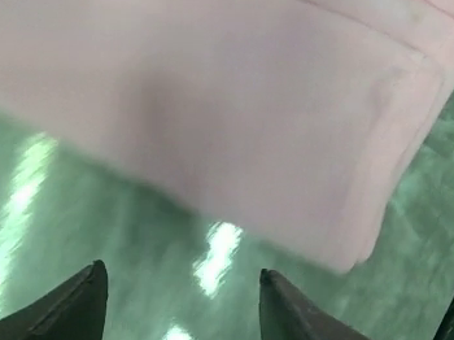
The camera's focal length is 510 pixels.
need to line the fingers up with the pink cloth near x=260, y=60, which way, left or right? right
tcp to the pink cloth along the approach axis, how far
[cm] 10.9 cm
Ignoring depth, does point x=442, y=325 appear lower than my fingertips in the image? yes
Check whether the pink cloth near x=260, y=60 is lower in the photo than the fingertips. no
